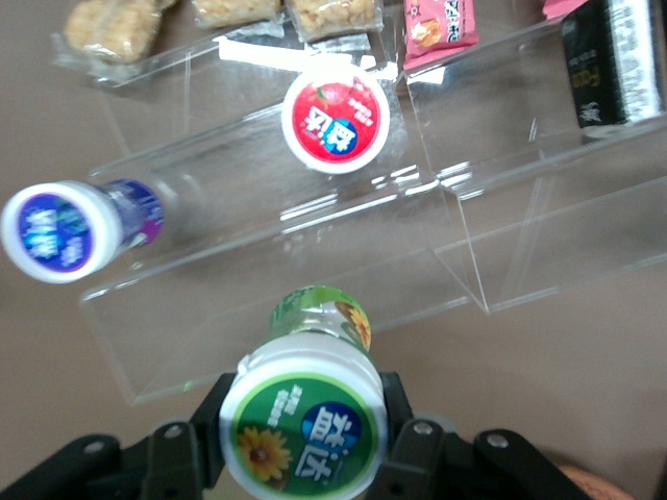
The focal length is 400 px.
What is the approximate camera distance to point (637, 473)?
1.410ft

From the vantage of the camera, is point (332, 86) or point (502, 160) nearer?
point (332, 86)

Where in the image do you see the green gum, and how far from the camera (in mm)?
(307, 418), 122 mm

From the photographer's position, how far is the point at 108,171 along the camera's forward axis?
0.380m

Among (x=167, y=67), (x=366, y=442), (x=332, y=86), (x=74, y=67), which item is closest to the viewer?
(x=366, y=442)

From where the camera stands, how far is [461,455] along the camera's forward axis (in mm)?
101

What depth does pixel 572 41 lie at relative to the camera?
0.246m

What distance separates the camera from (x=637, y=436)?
0.421 meters

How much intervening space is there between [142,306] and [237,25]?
0.774ft

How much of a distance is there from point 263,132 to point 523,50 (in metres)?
0.241

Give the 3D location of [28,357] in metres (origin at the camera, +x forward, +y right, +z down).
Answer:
(0.423, -0.329, 0.114)

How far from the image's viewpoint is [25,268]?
22.2 cm

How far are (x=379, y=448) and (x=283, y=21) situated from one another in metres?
0.344

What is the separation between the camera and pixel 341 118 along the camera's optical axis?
0.663ft

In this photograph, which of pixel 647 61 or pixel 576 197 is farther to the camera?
pixel 576 197

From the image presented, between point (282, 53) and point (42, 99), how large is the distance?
229 mm

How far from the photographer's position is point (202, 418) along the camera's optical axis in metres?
0.114

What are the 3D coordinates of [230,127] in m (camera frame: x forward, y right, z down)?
(0.366, -0.098, -0.112)
